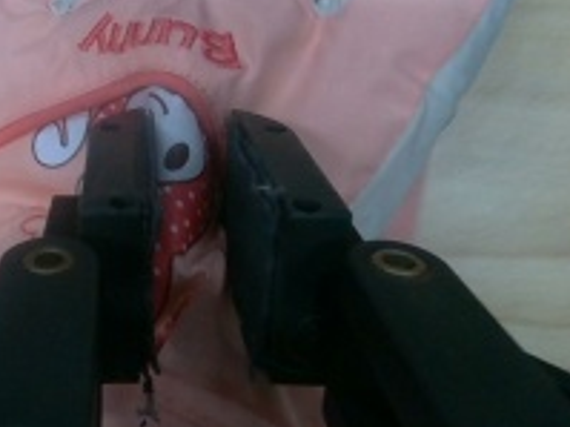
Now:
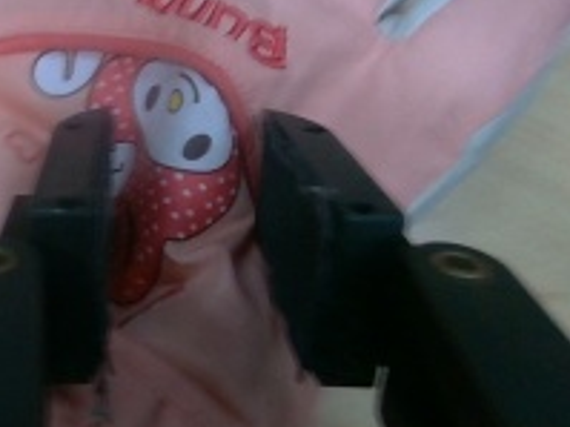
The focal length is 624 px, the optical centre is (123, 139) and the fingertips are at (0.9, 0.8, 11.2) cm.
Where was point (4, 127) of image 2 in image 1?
[19, 214]
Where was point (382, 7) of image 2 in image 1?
out of view
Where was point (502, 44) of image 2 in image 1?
out of view
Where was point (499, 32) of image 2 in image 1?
out of view
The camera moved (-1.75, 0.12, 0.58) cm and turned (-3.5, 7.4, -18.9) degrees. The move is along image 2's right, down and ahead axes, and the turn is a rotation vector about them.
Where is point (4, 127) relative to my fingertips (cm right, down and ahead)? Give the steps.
Match in image 1: (19, 214)
Lens distortion: small
Without the rotation = (19, 214) rotated by (3.5, -7.4, 18.9) degrees = (-77, 126)
Shift in x = -77 - 4 = -81 px
Pixels from centre = -77 - 123 = -200 px
Depth = (focal length * move right - pixels from centre * move ahead) / shift = (624 * (-1.75) - (-200) * 0.58) / (-81) = (-1092 - (-116)) / (-81) = -976 / (-81) = 12.0 cm
Right of the camera = (x - centre x) * depth / focal length = (4 - 123) * 12.0 / 624 = -2.3 cm
Down from the camera = (y - centre y) * depth / focal length = (127 - 139) * 12.0 / 624 = -0.2 cm
Offset = (right, down, depth) - fingertips = (-2.3, -0.2, 12.0) - (0.9, 0.8, 11.2) = (-3.2, -1.0, 0.8) cm
Between the fingers? maybe
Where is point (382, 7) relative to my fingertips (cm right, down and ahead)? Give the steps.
Match in image 1: out of view, so can't triangulate
Depth ~ 12.7 cm
Right of the camera = (x - centre x) * depth / focal length = (382 - 123) * 12.7 / 624 = 5.3 cm
Down from the camera = (y - centre y) * depth / focal length = (7 - 139) * 12.7 / 624 = -2.7 cm
Offset = (right, down, depth) - fingertips = (5.3, -2.7, 12.7) - (0.9, 0.8, 11.2) = (4.4, -3.5, 1.5) cm
Between the fingers? no
